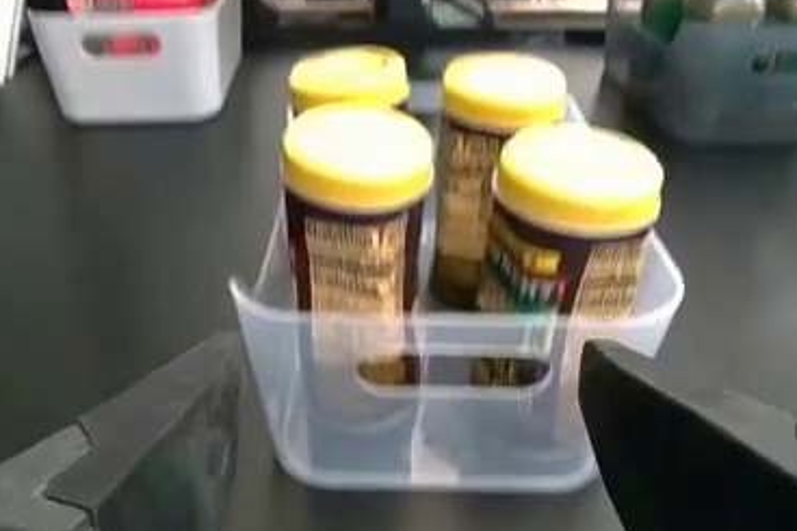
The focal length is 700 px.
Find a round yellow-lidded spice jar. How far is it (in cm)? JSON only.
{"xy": [581, 176], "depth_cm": 21.9}
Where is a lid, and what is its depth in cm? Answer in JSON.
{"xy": [358, 146], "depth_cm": 23.1}
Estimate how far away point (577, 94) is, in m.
0.613
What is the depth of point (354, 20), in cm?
76.2
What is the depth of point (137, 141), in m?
0.549
